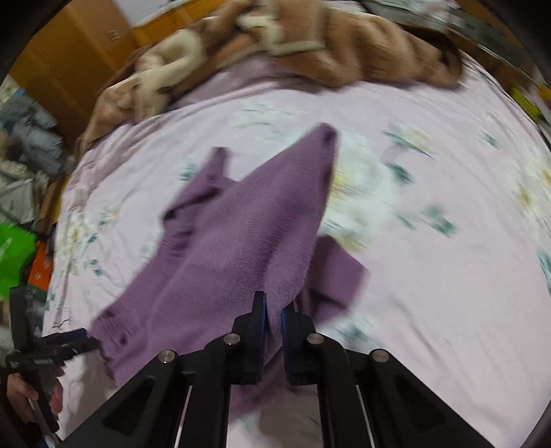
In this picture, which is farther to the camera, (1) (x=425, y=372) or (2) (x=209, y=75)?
(2) (x=209, y=75)

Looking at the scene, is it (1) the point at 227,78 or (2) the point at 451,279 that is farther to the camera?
(1) the point at 227,78

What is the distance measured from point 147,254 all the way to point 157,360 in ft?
0.928

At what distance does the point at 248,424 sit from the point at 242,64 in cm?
58.3

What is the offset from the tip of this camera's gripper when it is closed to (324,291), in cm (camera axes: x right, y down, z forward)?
(4.5, 0.8, 5.8)

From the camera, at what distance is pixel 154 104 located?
369mm

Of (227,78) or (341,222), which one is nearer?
(341,222)

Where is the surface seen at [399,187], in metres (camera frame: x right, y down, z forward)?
(0.160, -0.069, 0.230)

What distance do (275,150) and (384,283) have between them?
0.238 meters

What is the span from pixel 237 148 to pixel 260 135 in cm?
4.4

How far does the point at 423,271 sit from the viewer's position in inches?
7.38

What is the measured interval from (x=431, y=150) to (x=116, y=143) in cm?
76.1

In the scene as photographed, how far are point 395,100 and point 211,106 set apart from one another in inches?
14.50

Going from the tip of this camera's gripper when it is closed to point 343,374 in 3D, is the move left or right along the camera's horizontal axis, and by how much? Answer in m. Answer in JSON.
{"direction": "right", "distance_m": 0.020}

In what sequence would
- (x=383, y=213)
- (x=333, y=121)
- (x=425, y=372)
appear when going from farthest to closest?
(x=333, y=121)
(x=383, y=213)
(x=425, y=372)

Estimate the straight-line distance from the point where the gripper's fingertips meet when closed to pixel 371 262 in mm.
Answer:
130

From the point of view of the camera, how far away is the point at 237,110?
1.148 ft

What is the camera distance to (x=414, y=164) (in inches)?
9.25

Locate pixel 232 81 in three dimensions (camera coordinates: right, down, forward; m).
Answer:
(-0.088, -0.350, 0.365)

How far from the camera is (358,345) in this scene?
0.180 metres

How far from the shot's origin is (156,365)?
0.055 meters

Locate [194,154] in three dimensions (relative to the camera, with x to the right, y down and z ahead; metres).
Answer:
(-0.143, -0.159, 0.349)

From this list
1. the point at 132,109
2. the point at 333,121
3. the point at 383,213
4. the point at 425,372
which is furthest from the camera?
the point at 132,109

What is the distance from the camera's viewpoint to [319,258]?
0.643ft

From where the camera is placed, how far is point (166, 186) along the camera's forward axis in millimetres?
343

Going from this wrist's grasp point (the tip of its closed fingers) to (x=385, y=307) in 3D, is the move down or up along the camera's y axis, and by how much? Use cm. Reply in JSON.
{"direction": "down", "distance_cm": 2.9}

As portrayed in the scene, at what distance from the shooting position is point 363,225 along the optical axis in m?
0.227
